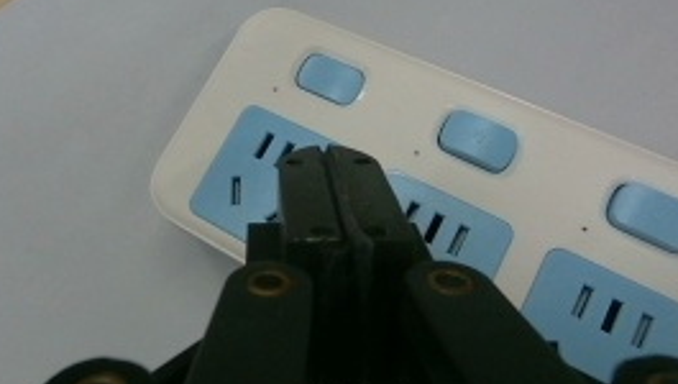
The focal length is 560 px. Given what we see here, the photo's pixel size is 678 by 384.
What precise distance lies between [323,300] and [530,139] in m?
0.084

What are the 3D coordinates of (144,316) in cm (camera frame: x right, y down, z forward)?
(-6.1, 3.9, 17.0)

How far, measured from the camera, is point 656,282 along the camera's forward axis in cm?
13.3

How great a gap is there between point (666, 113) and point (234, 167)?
0.128 meters

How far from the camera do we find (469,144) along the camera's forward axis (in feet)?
0.467

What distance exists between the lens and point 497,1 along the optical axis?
18.9 centimetres

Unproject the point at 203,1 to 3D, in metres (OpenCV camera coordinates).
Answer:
(-0.051, -0.072, 0.200)

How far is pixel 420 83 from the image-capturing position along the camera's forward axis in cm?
15.0

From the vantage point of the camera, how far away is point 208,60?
0.632 ft

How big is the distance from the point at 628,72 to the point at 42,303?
19.9 centimetres

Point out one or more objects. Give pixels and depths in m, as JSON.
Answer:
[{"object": "power strip", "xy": [515, 218], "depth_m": 0.139}]

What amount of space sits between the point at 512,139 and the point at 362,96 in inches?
1.57

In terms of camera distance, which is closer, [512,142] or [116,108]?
[512,142]

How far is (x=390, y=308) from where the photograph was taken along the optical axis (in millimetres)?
82

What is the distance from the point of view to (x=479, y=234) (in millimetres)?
139

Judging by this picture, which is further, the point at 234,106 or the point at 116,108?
the point at 116,108

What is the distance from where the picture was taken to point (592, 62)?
0.180 m

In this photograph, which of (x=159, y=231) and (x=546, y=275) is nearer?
(x=546, y=275)
